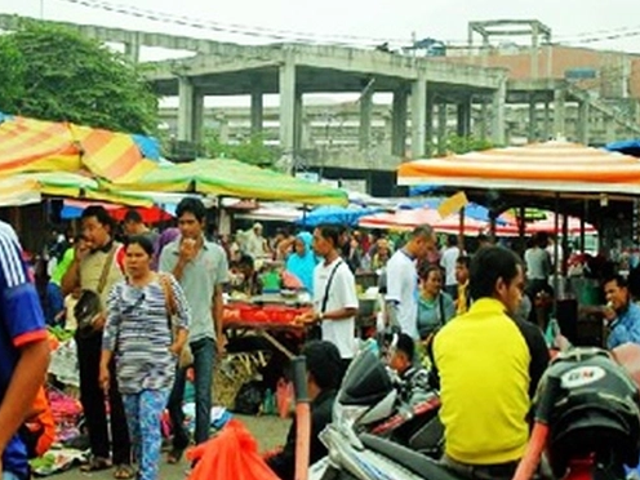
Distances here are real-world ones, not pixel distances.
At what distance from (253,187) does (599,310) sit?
3633 millimetres

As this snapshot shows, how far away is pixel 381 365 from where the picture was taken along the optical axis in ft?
19.6

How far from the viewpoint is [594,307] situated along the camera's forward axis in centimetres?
1282

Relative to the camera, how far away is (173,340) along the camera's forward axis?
8.20m

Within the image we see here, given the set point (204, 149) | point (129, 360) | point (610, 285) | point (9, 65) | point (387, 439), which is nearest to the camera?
point (387, 439)

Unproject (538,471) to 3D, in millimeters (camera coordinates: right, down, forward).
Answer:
(816, 865, 4730)

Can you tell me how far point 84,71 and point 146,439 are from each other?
39.6 meters

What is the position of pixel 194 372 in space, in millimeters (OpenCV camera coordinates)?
(-926, 974, 9261)

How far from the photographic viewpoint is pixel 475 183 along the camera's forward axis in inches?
392

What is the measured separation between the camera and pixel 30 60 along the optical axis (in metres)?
45.4

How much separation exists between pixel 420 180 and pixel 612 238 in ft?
32.0

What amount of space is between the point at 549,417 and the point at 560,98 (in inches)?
2823

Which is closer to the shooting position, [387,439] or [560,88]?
[387,439]

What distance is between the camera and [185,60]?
66581mm

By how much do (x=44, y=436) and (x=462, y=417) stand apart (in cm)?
263

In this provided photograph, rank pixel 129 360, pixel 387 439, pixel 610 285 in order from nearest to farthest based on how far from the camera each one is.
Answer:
pixel 387 439
pixel 129 360
pixel 610 285

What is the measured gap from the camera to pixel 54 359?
10.9 meters

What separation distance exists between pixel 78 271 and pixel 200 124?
63.9 metres

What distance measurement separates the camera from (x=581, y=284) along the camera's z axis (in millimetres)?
13603

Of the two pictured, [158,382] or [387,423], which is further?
[158,382]

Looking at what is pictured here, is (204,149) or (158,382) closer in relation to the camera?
(158,382)

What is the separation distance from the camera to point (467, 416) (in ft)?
17.1

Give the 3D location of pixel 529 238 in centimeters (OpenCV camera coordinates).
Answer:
(414, -4, 2505)
